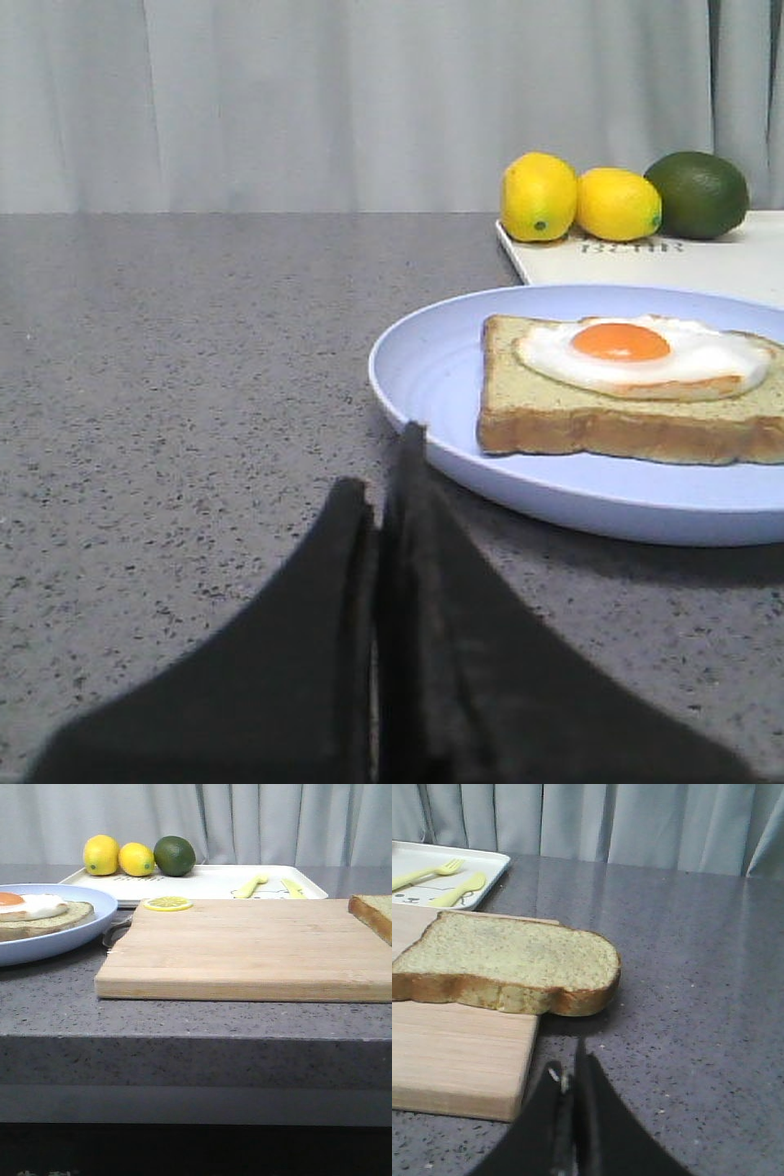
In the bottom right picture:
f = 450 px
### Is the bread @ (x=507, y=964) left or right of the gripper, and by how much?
left 4.0cm

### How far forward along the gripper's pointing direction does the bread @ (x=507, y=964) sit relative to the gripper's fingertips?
approximately 17.4cm

